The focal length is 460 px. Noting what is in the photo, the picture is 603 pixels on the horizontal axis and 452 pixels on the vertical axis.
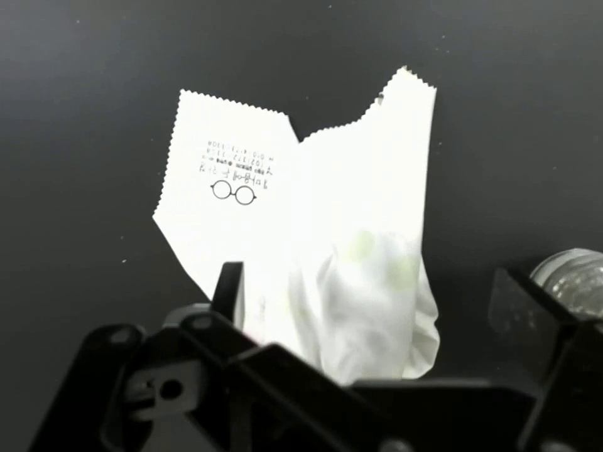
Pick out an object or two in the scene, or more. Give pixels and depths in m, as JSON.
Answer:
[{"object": "white towel", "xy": [363, 169], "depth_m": 0.232}]

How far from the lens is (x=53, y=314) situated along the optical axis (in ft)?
0.848

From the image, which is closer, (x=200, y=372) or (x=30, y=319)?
(x=200, y=372)

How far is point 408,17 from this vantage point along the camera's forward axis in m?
0.220

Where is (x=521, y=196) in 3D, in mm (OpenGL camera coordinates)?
(107, 15, -230)

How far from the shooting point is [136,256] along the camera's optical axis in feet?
0.817

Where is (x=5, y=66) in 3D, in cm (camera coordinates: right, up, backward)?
(-15.6, 8.4, -23.8)

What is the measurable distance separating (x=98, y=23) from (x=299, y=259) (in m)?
0.158

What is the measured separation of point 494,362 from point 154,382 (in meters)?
0.194

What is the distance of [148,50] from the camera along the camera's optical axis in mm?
231

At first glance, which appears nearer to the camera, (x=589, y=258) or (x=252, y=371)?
(x=252, y=371)

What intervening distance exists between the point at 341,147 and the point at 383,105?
0.028 m

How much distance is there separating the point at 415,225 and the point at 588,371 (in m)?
0.141

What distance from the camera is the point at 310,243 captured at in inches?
9.31

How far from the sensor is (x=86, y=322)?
0.258 meters

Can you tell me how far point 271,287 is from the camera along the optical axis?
0.790ft

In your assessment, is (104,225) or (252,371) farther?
(104,225)

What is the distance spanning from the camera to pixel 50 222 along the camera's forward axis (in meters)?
0.250
